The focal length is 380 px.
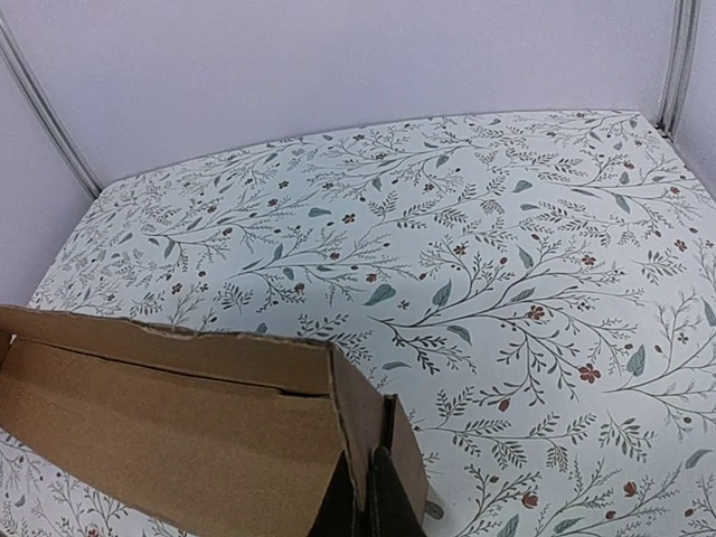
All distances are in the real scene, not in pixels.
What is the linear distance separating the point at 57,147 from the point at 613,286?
3.340 feet

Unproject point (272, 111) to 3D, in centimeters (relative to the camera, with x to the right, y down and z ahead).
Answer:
(-14.8, -26.4, 60.4)

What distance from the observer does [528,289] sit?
0.34m

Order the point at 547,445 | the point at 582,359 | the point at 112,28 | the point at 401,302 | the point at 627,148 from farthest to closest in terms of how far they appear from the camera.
the point at 112,28 > the point at 627,148 > the point at 401,302 > the point at 582,359 > the point at 547,445

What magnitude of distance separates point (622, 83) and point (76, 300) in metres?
0.95

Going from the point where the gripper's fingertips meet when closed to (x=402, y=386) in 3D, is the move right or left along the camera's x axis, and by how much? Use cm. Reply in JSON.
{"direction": "right", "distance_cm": 3.4}

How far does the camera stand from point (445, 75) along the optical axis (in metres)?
0.53

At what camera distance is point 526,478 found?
0.23 meters

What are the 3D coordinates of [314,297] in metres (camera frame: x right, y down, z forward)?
(-0.046, 0.032, 0.390)

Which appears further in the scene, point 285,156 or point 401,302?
point 285,156

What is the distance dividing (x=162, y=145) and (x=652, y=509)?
885mm

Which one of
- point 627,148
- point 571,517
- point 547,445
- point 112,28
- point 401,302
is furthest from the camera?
point 112,28

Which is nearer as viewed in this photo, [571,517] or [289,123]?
[571,517]

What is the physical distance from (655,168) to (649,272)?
0.665 feet

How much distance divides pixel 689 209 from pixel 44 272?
1.10 meters

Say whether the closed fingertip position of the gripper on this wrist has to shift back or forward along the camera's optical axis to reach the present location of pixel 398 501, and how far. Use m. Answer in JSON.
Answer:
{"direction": "back", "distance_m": 0.025}

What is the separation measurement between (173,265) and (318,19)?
0.41 meters

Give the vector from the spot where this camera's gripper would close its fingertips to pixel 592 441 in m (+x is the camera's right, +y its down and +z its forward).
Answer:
(0.178, 0.082, 0.142)

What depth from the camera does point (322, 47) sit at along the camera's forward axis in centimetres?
51.3

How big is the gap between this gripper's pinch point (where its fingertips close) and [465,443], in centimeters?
20.4

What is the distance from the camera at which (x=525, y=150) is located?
48.0 centimetres

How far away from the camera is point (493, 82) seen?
524mm

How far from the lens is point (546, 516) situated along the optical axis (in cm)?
20.9

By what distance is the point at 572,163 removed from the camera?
44.4 centimetres

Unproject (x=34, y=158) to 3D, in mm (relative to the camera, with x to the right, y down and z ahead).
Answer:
(-688, -228, 581)

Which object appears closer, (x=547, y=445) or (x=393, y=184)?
(x=547, y=445)

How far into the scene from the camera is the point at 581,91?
0.51 m
